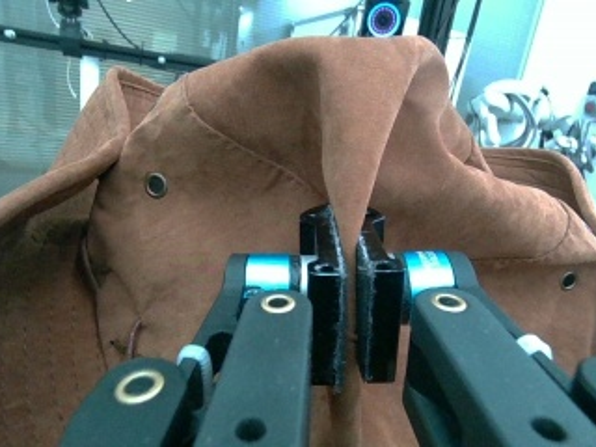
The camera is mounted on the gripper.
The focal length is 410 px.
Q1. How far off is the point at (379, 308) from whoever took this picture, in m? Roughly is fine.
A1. About 0.08 m

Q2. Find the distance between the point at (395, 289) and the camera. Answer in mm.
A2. About 83 mm

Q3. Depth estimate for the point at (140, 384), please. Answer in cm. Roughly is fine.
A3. About 6 cm

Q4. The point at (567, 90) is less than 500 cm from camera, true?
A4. Yes

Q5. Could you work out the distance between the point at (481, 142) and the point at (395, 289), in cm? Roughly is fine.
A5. About 289 cm

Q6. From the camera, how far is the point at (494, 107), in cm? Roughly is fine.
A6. About 268 cm

